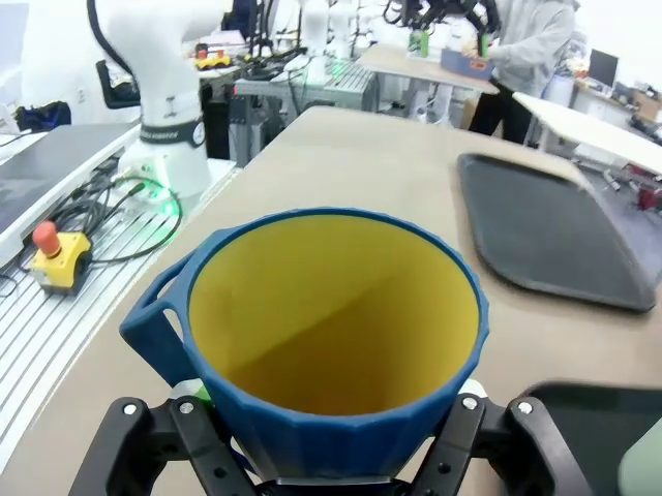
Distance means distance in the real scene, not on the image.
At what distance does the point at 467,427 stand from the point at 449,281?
0.043m

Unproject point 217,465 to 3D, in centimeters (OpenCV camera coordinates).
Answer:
(-2.6, 4.7, 7.3)

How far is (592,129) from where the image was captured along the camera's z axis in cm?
111.2

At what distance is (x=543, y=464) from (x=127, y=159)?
75.1cm

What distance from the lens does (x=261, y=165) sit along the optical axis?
20.21 inches

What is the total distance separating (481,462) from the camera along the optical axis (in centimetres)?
20.9

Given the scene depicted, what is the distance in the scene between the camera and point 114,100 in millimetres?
2016

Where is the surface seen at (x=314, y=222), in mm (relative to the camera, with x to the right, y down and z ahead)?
(-6, -12, 122)

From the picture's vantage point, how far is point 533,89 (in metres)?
1.384

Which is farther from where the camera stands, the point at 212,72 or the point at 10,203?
the point at 212,72

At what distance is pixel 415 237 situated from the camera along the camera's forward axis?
0.114 meters

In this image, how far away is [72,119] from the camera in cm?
240.5

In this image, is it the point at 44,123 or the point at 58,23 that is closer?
the point at 44,123

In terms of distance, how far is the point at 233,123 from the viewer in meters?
1.747

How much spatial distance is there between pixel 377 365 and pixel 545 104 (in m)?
1.598

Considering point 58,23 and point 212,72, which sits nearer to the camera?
point 212,72

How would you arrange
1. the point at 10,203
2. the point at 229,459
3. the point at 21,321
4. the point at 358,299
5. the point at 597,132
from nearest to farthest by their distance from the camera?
the point at 229,459 < the point at 358,299 < the point at 21,321 < the point at 10,203 < the point at 597,132

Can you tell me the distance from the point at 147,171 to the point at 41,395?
1.427 ft

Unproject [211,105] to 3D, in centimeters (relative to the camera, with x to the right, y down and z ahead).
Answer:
(-78.0, -98.7, 219.7)

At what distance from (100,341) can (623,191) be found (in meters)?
4.287

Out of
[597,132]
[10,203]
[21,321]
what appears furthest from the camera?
[597,132]

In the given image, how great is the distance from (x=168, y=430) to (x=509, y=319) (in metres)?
0.309

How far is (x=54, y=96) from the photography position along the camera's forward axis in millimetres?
2142
